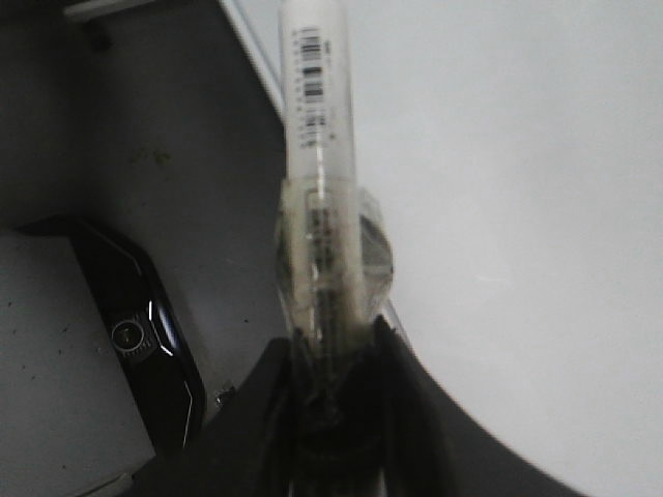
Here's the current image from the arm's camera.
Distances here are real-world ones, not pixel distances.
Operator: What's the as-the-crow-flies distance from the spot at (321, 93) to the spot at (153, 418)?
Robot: About 84.8 centimetres apart.
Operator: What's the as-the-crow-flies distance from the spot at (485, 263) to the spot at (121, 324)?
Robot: About 67.4 centimetres apart.
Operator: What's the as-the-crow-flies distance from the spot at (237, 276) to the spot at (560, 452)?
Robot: About 79.4 centimetres apart.
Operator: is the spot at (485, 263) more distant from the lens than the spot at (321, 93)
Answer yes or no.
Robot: yes
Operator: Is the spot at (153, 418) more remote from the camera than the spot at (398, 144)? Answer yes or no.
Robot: yes
